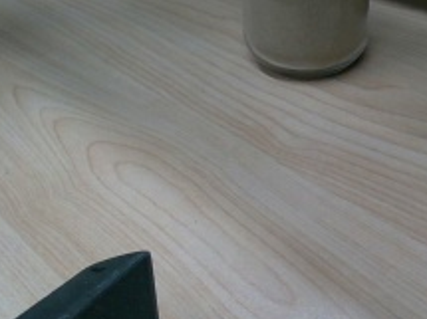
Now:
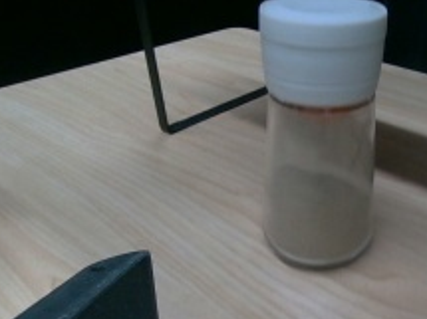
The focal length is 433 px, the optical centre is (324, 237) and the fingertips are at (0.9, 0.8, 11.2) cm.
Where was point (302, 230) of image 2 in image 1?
[283, 33]
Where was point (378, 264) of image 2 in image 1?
[372, 76]
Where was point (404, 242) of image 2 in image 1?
[404, 59]
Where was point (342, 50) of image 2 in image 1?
out of view
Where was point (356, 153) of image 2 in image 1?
out of view
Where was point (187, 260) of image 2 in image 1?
[160, 71]
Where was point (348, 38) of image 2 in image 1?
out of view
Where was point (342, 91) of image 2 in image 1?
out of view
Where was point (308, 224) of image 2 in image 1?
[290, 27]
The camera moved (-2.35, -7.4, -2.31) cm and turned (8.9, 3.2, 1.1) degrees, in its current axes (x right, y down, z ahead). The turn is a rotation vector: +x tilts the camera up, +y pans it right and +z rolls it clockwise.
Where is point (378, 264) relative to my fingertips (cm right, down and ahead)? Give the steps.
Match in image 1: (372, 76)
Lens distortion: small
With the camera's turn undone = (372, 76) rotated by (-8.9, -3.2, -1.1) degrees = (344, 149)
Shift in y = 149 - 264 = -115 px
Pixels from centre = 149 - 237 = -88 px
Depth = (focal length * move down - pixels from centre * move ahead) / shift = (433 * (-7.4) - (-88) * (-2.31)) / (-115) = (-3204.2 - 203.28) / (-115) = -3407.48 / (-115) = 29.6 cm
Right of the camera = (x - centre x) * depth / focal length = (378 - 324) * 29.6 / 433 = 3.7 cm
Down from the camera = (y - centre y) * depth / focal length = (264 - 237) * 29.6 / 433 = 1.8 cm
From the fingertips = (right, down, depth) - fingertips = (3.7, 1.8, 29.6) - (0.9, 0.8, 11.2) = (2.8, 1.0, 18.4) cm
If I closed now, would that point be between the fingertips? no
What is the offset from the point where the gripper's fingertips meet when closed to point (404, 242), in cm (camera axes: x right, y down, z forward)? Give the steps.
Match in image 1: (404, 59)
Lens distortion: small
With the camera's turn undone = (404, 59) rotated by (-8.9, -3.2, -1.1) degrees = (373, 133)
Shift in y = 133 - 242 = -109 px
Pixels from centre = 133 - 237 = -104 px
Depth = (focal length * move down - pixels from centre * move ahead) / shift = (433 * (-7.4) - (-104) * (-2.31)) / (-109) = (-3204.2 - 240.24) / (-109) = -3444.44 / (-109) = 31.6 cm
Right of the camera = (x - centre x) * depth / focal length = (404 - 324) * 31.6 / 433 = 5.8 cm
Down from the camera = (y - centre y) * depth / focal length = (242 - 237) * 31.6 / 433 = 0.4 cm
From the fingertips = (right, down, depth) - fingertips = (5.8, 0.4, 31.6) - (0.9, 0.8, 11.2) = (4.9, -0.4, 20.4) cm
If I closed now, would that point be between the fingertips? no
